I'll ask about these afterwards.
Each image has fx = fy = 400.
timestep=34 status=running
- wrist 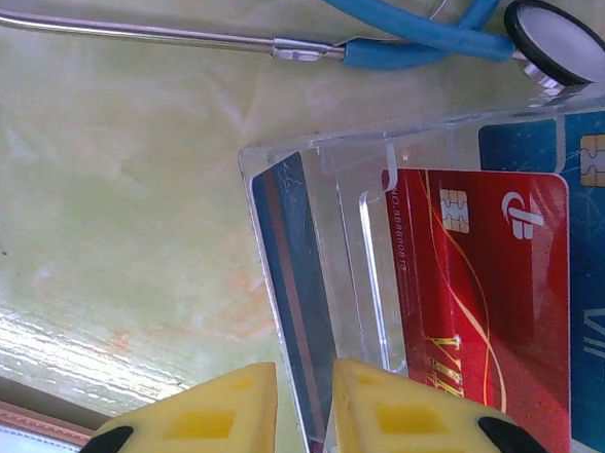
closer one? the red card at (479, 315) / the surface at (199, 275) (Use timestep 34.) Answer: The red card at (479, 315) is the nearer one.
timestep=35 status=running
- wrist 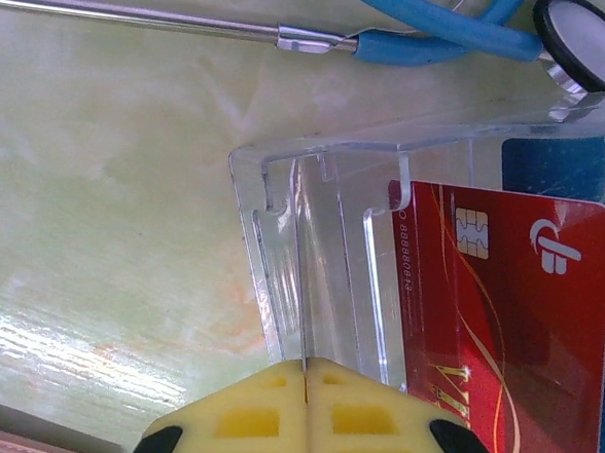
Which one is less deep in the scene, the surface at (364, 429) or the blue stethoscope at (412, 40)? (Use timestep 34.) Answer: Going with the surface at (364, 429).
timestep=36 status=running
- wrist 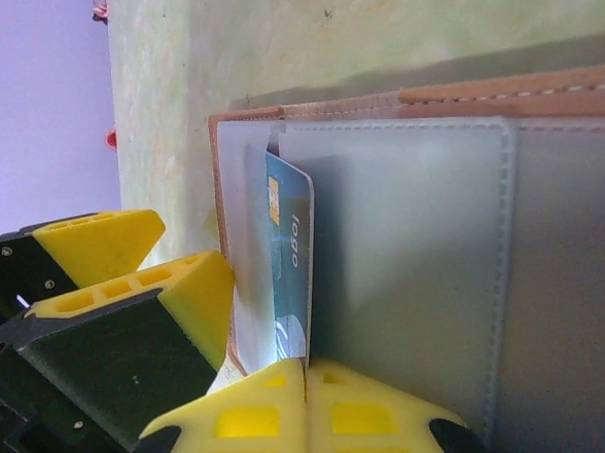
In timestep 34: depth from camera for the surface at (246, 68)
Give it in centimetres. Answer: That's 13.0 cm.
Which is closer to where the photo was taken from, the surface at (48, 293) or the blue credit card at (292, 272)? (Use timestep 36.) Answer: The blue credit card at (292, 272), by the look of it.
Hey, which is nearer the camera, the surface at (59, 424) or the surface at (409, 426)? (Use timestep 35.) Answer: Pretty sure it's the surface at (409, 426).
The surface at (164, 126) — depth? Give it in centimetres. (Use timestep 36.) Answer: 26.3 cm or so.
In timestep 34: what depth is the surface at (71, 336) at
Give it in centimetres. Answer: 13.7 cm, roughly.
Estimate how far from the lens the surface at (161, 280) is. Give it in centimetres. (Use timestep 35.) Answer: It's about 12.8 cm away.
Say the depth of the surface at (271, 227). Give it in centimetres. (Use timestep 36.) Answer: The depth is 11.9 cm.
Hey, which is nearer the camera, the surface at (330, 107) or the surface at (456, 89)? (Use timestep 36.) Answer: The surface at (456, 89), I think.
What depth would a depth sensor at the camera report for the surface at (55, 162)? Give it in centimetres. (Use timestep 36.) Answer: About 54.9 cm from the camera.
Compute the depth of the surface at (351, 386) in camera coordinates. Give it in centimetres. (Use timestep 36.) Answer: The depth is 7.7 cm.
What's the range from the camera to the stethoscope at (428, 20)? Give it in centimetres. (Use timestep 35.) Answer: The stethoscope at (428, 20) sits about 11.3 cm away.
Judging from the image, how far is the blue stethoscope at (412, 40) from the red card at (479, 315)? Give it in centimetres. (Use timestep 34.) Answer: I'd say 8.9 cm.
